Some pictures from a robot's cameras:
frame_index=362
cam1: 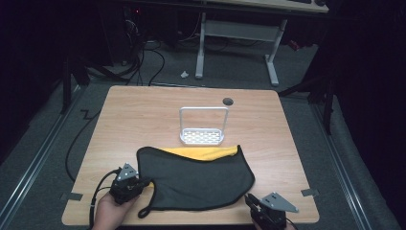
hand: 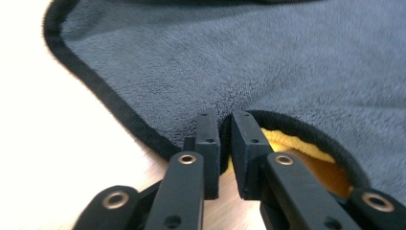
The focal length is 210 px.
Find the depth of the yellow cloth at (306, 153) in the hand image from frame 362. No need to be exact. 128 millimeters
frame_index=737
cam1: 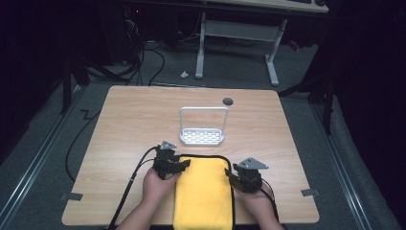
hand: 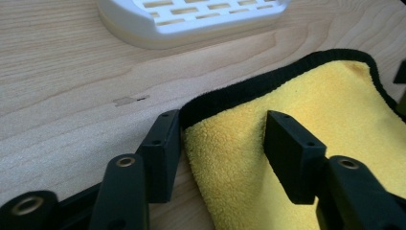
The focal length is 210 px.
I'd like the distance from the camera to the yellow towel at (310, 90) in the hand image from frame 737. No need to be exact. 145 millimeters
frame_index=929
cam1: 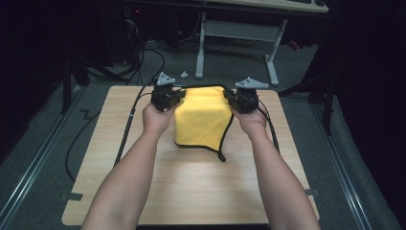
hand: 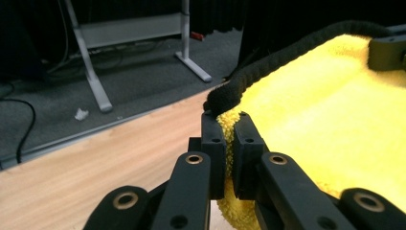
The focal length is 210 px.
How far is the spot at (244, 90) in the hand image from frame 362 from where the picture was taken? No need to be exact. 136 millimeters
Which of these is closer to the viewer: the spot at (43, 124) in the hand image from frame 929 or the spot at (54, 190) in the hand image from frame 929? the spot at (54, 190) in the hand image from frame 929
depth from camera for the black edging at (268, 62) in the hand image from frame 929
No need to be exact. 134 millimeters
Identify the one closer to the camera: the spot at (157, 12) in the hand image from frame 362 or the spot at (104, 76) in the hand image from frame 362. the spot at (104, 76) in the hand image from frame 362
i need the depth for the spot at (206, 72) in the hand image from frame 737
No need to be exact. 144 millimeters
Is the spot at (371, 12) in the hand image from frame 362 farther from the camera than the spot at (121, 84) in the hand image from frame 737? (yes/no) yes
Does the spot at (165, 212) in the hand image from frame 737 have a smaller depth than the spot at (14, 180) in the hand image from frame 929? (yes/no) yes
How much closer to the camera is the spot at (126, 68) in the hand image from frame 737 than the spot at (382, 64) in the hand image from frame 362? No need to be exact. 57 millimeters
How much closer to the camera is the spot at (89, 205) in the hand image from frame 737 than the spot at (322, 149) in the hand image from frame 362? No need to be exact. 52 millimeters
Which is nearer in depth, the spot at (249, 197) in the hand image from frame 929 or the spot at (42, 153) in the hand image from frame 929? the spot at (249, 197) in the hand image from frame 929
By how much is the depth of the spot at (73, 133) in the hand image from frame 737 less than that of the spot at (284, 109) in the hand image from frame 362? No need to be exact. 25 millimeters
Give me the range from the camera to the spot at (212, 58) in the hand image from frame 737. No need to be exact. 151 millimeters
